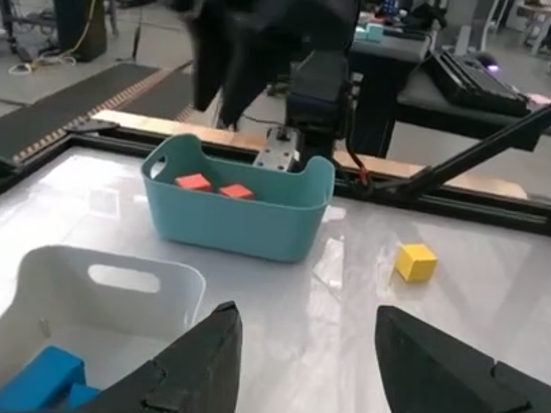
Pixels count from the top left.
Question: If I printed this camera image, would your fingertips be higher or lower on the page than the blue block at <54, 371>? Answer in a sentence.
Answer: The fingertips are higher in the camera image.

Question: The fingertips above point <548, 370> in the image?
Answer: Yes.

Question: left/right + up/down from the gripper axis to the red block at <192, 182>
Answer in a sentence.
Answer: In the gripper's own frame, pointing the fingers straight at the red block at <192, 182> calls for a shift of 0.100 m left and 0.046 m down.

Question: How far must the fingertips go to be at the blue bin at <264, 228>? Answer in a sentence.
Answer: The blue bin at <264, 228> is located 0.357 m from the end effector's fingertips.

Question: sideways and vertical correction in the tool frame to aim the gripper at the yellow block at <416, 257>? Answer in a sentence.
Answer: The in-plane displacement from the gripper axis to the yellow block at <416, 257> amounts to 0.151 m right and 0.123 m down.

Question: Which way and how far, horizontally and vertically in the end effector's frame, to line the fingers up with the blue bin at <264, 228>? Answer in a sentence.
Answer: The alignment correction needed for the blue bin at <264, 228> in the gripper frame is 0.018 m left and 0.085 m down.

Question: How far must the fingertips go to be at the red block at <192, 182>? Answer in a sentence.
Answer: The red block at <192, 182> is located 0.414 m from the end effector's fingertips.

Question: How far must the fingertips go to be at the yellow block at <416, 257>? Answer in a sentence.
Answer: The yellow block at <416, 257> is located 0.409 m from the end effector's fingertips.

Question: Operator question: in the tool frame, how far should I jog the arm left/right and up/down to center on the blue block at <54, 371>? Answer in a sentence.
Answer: To line the gripper up with the blue block at <54, 371> in its own frame, it should move 0.162 m left and 0.131 m down.

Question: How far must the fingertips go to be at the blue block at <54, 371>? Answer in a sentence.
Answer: The blue block at <54, 371> is located 0.262 m from the end effector's fingertips.

